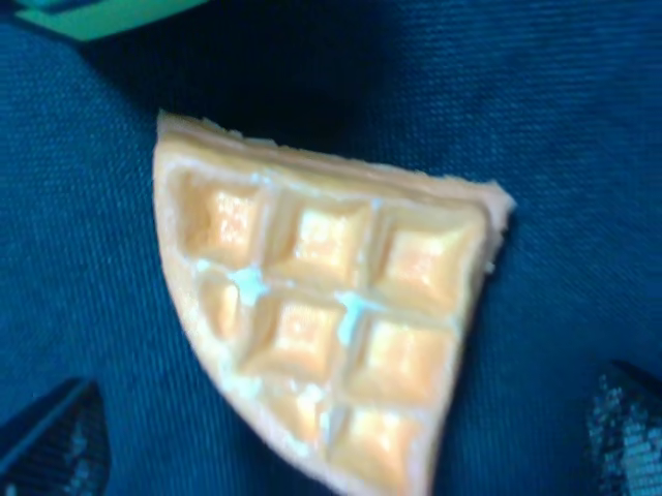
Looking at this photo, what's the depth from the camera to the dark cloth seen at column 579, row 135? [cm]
16.1
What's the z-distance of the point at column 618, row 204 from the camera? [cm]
16.5
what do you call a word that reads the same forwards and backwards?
it's called a palindrome.
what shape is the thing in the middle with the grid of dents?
a quarter-circle wedge
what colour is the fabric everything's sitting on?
dark blue
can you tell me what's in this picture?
a wedge of waffle, possibly a toy one, lies on dark blue fabric, with part of a green object at the top left and dark gripper tips in the bottom corners.
